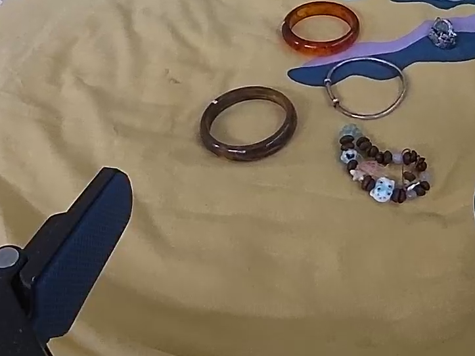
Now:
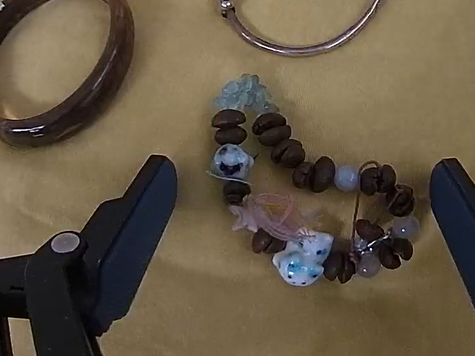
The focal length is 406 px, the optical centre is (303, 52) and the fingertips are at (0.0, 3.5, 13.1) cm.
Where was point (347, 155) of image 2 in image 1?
[396, 150]
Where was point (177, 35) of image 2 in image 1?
[315, 112]
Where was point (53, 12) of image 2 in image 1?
[243, 106]
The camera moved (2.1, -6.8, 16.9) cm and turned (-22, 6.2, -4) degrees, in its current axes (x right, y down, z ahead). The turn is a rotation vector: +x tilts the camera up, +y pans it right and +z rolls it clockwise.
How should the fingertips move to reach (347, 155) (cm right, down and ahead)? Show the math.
Same point in image 1: (396, 150)
Lens distortion: small
Without the rotation = (396, 150) rotated by (22, -6.2, 4) degrees = (348, -4)
Parallax in y = -4 - 155 = -159 px
Pixels from centre = -4 - 52 = -56 px
Depth = (focal length · move down - pixels from centre · move ahead) / parallax = (406 · (-6.8) - (-56) · 16.9) / (-159) = (-2760.8 - (-946.4)) / (-159) = -1814.4 / (-159) = 11.4 cm
Right of the camera = (x - centre x) · depth / focal length = (347 - 303) · 11.4 / 406 = 1.2 cm
Down from the camera = (y - centre y) · depth / focal length = (155 - 52) · 11.4 / 406 = 2.9 cm
Offset = (right, down, depth) - fingertips = (1.2, 2.9, 11.4) - (0.0, 3.5, 13.1) = (1.2, -0.6, -1.7) cm
Is that point where the fingertips would close? yes
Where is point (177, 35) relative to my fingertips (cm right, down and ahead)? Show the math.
Same point in image 1: (315, 112)
Lens distortion: small
Without the rotation = (315, 112) rotated by (22, -6.2, 4) degrees = (272, -47)
Parallax in x = 272 - 177 = 95 px
Pixels from centre = 272 - 303 = -31 px
Depth = (focal length · move right - pixels from centre · move ahead) / parallax = (406 · 2.1 - (-31) · 16.9) / 95 = (852.6 - (-523.9)) / 95 = 1376.5 / 95 = 14.5 cm
Right of the camera ≈ -4.7 cm
Down from the camera ≈ -0.6 cm
Offset = (right, down, depth) - fingertips = (-4.7, -0.6, 14.5) - (0.0, 3.5, 13.1) = (-4.7, -4.1, 1.4) cm
Is that point where the fingertips would close? no
